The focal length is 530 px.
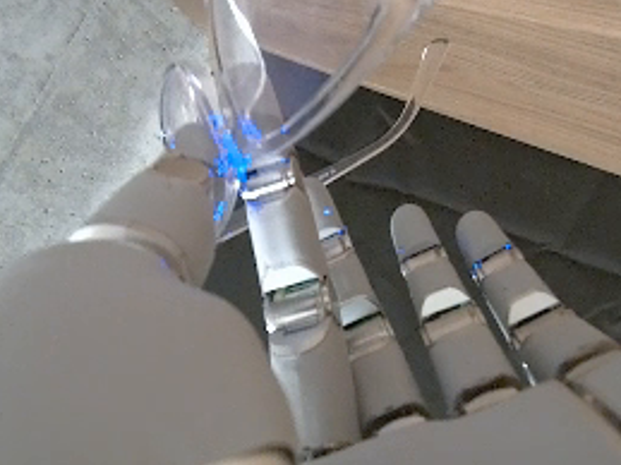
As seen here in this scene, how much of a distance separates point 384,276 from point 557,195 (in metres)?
0.188

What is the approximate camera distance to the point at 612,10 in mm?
326

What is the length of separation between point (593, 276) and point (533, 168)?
12.1cm

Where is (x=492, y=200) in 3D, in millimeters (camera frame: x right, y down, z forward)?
(185, -27, 542)

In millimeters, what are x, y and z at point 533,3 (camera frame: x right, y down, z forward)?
(147, -136, 366)

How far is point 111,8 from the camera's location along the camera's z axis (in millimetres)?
883

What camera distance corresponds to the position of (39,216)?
2.977ft

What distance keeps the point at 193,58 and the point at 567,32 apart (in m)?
0.744

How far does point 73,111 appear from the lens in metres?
0.891

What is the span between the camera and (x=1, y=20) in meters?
0.797

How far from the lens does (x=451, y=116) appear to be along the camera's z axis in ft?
1.943

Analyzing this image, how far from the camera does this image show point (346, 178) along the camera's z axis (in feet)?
2.237

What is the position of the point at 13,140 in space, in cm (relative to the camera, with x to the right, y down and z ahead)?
(-45.3, -12.3, 85.2)

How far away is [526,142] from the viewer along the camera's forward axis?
1.745 ft

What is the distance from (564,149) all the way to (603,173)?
3.9 cm

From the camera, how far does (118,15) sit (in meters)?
0.893
